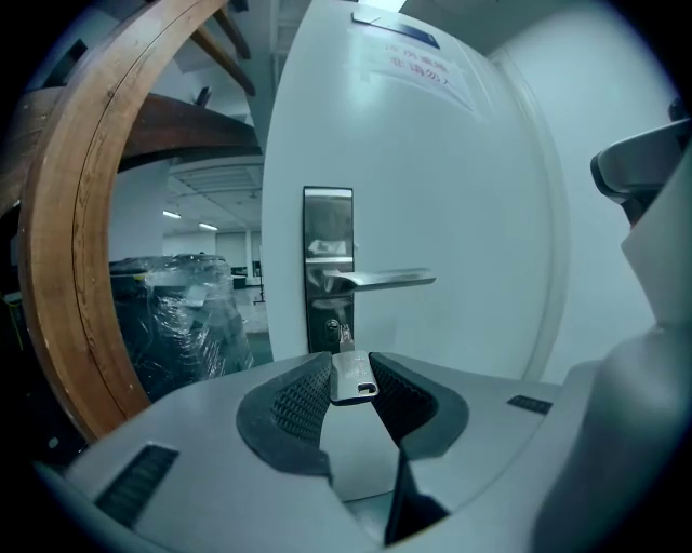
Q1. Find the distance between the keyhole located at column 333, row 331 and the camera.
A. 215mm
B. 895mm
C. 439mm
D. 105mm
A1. A. 215mm

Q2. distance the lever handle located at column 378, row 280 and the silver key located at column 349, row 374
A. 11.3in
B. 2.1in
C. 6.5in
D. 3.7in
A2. D. 3.7in

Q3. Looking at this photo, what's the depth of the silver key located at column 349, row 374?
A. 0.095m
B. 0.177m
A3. A. 0.095m

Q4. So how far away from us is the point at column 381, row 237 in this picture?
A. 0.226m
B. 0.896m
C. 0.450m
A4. A. 0.226m

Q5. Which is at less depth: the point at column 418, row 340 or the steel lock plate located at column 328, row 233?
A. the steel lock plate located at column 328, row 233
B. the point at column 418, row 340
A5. A. the steel lock plate located at column 328, row 233

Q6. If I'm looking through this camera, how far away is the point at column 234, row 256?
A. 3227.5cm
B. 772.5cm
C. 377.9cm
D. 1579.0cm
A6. C. 377.9cm

